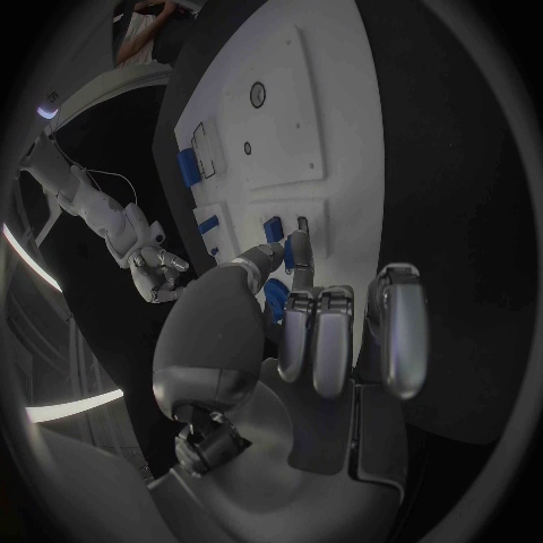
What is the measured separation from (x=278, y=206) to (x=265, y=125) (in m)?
0.072

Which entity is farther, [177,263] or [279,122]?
[177,263]

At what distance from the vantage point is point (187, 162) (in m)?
0.228

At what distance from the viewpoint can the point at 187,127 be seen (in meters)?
0.218

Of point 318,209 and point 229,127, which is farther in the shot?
point 229,127

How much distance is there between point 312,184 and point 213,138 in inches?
6.17

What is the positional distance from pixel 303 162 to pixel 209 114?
17.3 centimetres

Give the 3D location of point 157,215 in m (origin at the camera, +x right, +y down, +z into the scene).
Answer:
(-0.533, -0.212, 0.576)

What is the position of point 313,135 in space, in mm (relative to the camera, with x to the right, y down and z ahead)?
(33, -90, 104)

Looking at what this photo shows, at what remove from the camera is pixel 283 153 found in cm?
13.0

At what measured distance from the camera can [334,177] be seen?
0.390 ft

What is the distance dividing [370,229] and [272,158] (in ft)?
0.359

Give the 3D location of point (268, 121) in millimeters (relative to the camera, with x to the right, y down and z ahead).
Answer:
(-4, -117, 122)

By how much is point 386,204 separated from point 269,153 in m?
0.117

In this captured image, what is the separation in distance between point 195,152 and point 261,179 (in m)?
0.182

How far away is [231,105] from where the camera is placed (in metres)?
0.136

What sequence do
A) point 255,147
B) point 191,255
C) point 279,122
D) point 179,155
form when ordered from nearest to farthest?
1. point 279,122
2. point 255,147
3. point 179,155
4. point 191,255

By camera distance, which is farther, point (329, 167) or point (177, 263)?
point (177, 263)

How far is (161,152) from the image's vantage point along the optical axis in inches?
14.23

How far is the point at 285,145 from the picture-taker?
0.124 meters

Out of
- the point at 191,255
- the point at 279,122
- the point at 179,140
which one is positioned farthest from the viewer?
the point at 191,255

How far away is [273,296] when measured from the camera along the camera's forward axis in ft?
0.818

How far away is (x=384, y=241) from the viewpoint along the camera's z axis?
4.62 inches
